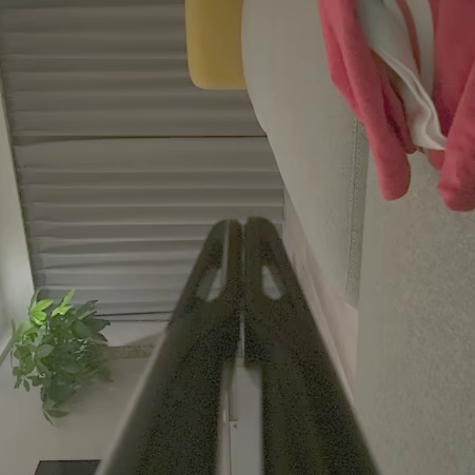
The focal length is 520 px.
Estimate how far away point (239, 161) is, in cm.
406.9
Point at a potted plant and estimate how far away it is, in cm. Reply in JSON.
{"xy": [57, 353], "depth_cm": 359.8}
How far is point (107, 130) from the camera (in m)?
3.96
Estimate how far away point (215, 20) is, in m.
2.84
